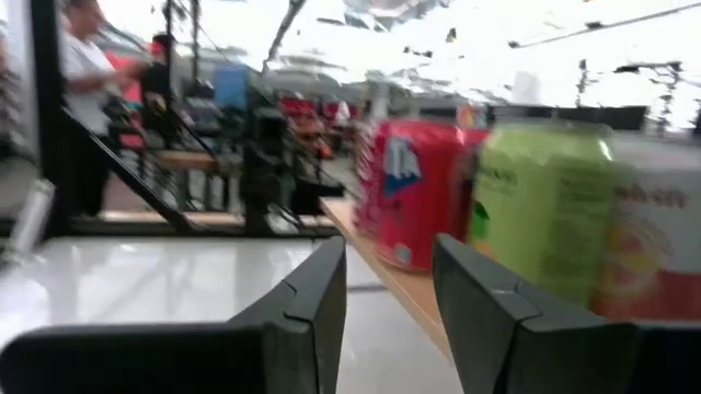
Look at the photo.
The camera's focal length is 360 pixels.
Tell me how wide the red can at <424, 149> is. (in centimetres) Roughly is fine. Say it as you would aloud.

six centimetres

What distance is there between the green can at <546, 174> and the red can at <424, 149>? (in centimetres) Roughly is fine. Say it as you would aloud.

twelve centimetres

which one is more distant the green can at <546, 174> or the red can at <424, 149>

the red can

